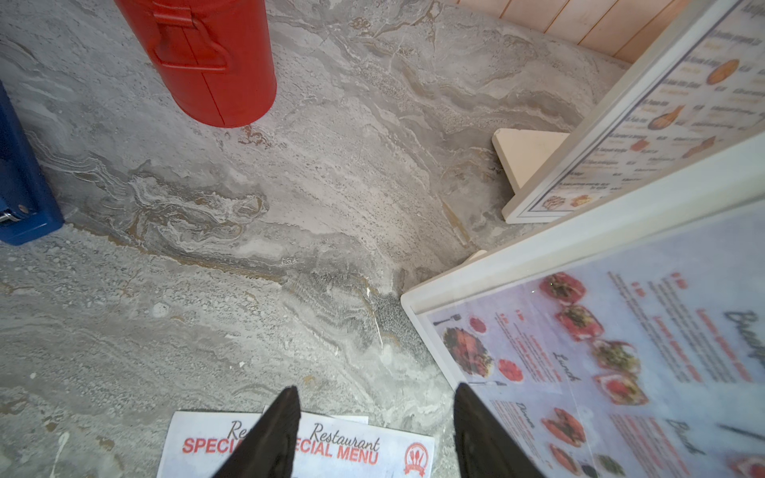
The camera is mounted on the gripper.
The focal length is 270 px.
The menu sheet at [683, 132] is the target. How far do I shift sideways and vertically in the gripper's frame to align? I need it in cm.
It's 24.0 cm to the right and 6.7 cm up.
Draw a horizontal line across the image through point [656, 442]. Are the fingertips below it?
No.
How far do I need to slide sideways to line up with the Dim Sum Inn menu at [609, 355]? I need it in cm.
11.1 cm to the right or so.
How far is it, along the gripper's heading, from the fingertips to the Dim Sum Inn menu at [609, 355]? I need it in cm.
2.8 cm in the pointing direction.
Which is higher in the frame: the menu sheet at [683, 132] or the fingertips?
The menu sheet at [683, 132] is higher in the frame.
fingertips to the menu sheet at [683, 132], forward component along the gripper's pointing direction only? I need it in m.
The menu sheet at [683, 132]: 0.161 m.
